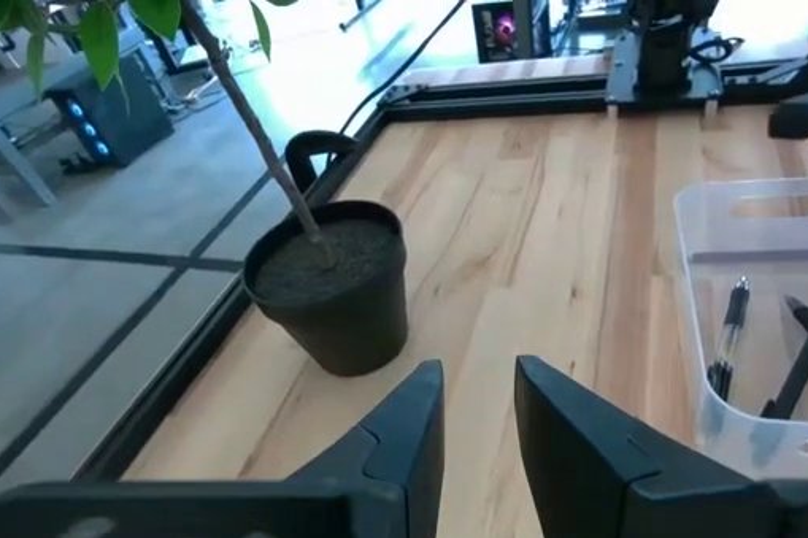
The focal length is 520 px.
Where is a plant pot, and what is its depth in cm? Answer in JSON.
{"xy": [337, 307], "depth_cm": 34.1}
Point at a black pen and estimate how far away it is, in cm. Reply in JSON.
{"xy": [721, 370], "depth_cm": 34.6}
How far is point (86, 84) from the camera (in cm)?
280.6
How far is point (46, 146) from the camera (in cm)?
333.6
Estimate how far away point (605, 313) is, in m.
0.407
